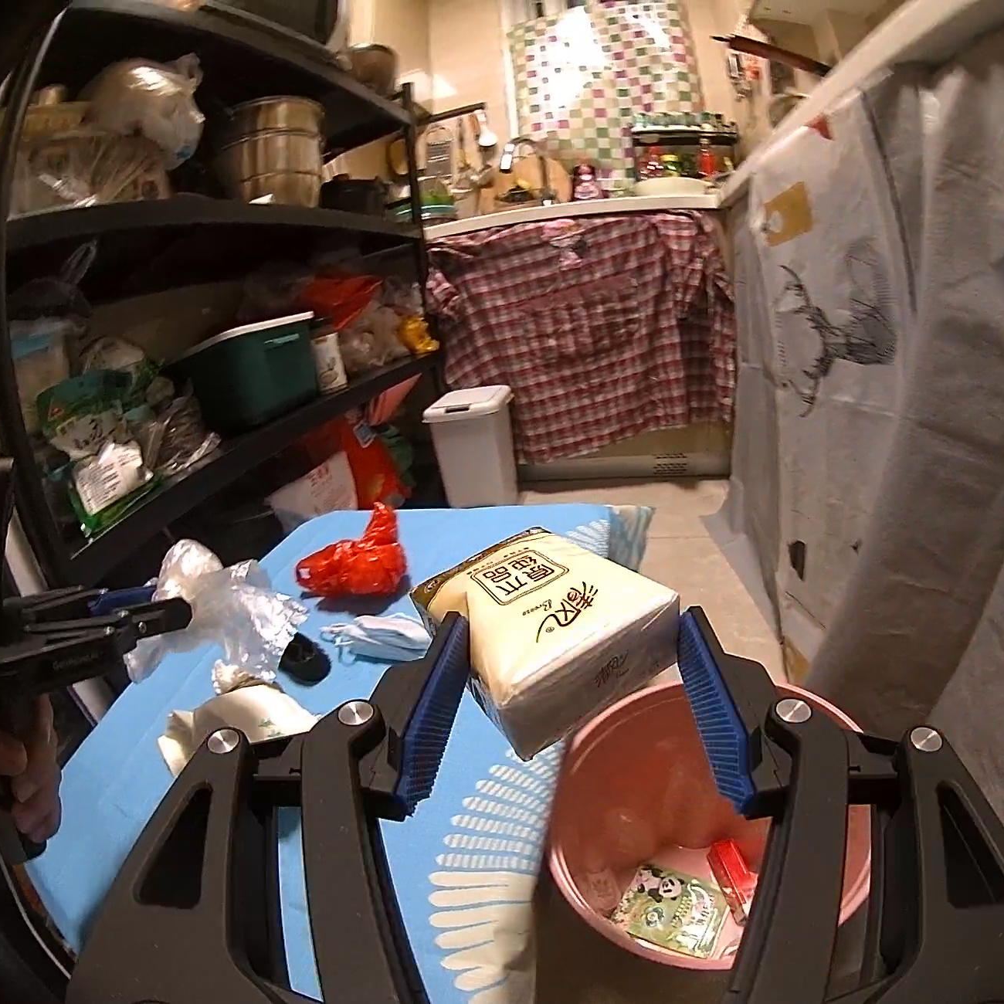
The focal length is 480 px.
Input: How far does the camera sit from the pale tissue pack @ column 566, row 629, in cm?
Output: approximately 11.0 centimetres
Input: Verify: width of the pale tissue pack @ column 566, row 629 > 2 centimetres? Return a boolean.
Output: true
